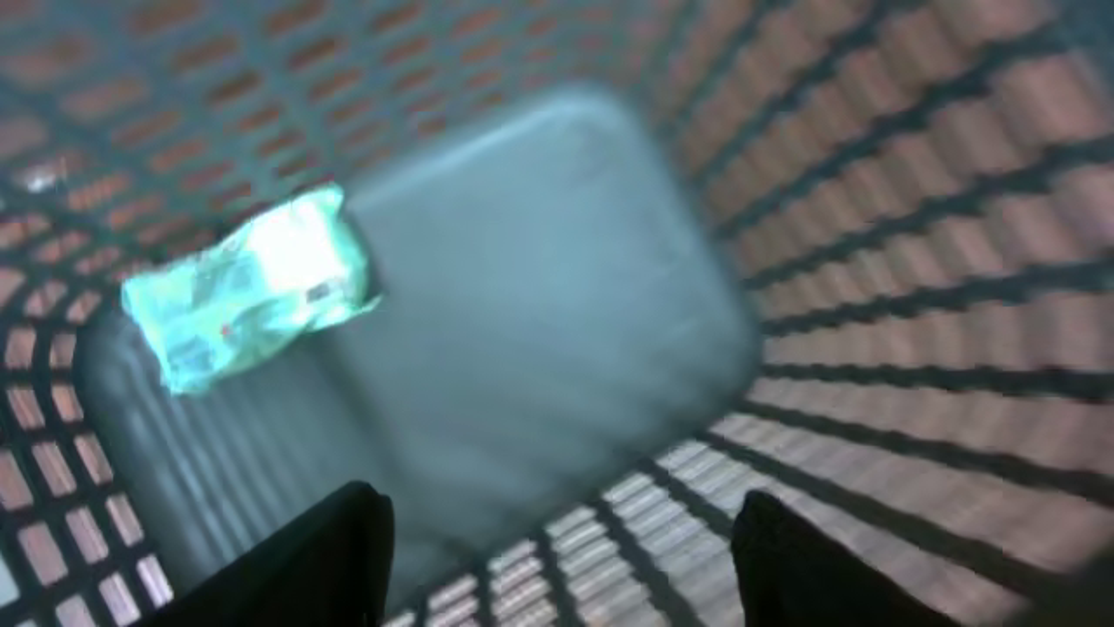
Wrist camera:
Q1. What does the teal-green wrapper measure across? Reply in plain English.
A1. Just about 6.7 centimeters.

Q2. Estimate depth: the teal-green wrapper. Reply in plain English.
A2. 30.3 centimeters.

